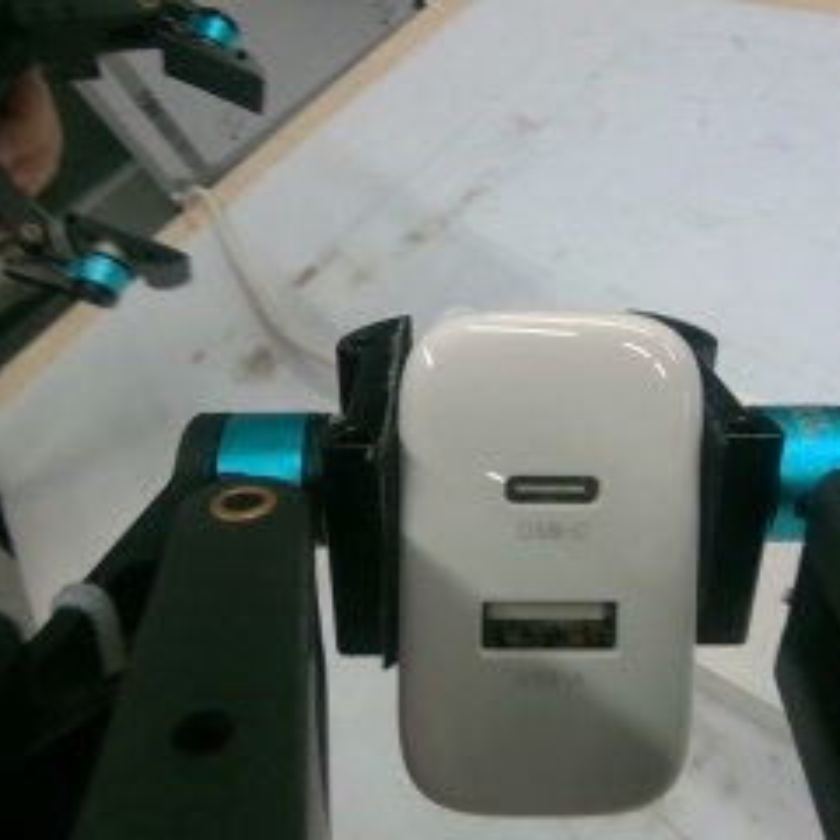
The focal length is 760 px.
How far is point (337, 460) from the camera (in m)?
0.083
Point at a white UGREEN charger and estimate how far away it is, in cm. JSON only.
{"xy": [547, 421], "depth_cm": 8.5}
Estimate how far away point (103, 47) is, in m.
0.264
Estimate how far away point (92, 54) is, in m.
0.265
